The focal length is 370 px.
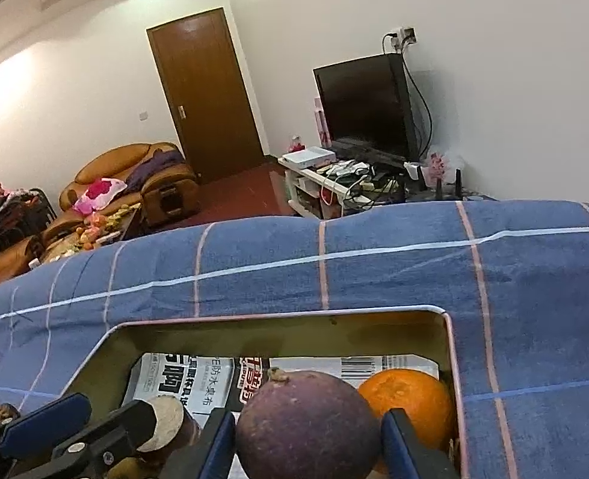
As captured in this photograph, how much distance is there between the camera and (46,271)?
33.1 cm

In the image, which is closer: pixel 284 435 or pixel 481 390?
pixel 284 435

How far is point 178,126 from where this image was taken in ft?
13.046

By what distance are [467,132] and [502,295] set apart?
1230mm

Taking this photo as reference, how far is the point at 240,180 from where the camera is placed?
13.363 feet

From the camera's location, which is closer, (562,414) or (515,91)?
(562,414)

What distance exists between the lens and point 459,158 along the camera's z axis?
4.273 ft

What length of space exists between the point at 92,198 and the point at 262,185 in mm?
1659

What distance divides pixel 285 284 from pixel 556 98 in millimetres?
1016

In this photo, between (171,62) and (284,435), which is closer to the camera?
(284,435)

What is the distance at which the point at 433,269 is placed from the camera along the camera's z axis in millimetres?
194

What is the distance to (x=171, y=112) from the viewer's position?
389.9 cm

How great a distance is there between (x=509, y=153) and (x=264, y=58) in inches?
111.29

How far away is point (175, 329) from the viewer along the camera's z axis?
20.3 cm

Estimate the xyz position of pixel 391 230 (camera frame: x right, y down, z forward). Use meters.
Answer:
(0.058, -0.007, 0.216)

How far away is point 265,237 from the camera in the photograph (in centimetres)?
24.3

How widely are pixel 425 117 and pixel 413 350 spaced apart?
4.683ft

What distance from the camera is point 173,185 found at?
3.130m

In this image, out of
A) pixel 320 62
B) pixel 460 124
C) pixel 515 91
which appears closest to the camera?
pixel 515 91

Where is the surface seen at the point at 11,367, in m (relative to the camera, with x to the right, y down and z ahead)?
(-0.297, 0.112, 0.284)

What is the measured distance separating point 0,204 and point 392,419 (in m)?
4.370

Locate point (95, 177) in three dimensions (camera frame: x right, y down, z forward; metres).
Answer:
(-2.027, -0.733, 3.418)

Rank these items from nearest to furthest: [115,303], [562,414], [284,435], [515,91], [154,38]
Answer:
[284,435]
[562,414]
[115,303]
[515,91]
[154,38]
